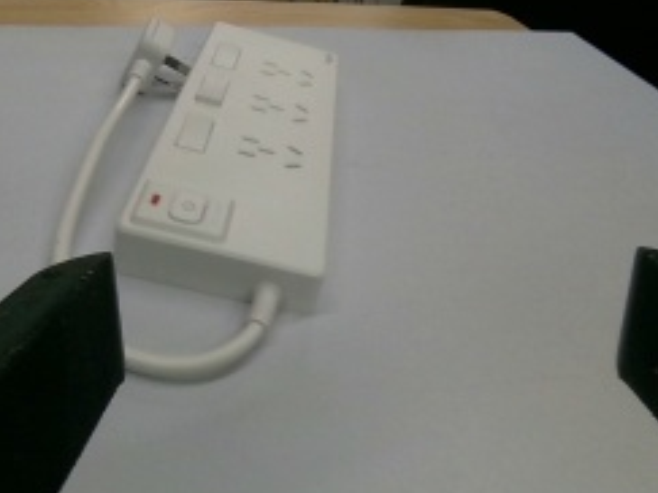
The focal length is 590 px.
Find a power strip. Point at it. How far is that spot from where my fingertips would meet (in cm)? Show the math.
Where the fingertips would meet: pixel (356, 283), depth ~ 11.4 cm
Power strip: pixel (223, 223), depth ~ 24.3 cm
Forward = object depth - fingertip depth = 24.3 - 11.4 = 12.9 cm
Right of the fingertips ~ -4.4 cm
Down from the fingertips ~ -1.6 cm
Distance = sqrt(forward**2 + right**2 + down**2) = sqrt(12.9**2 + (-4.4)**2 + (-1.6)**2) = 13.7 cm
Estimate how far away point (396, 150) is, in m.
0.373
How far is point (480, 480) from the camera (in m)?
0.216
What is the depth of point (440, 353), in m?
0.257
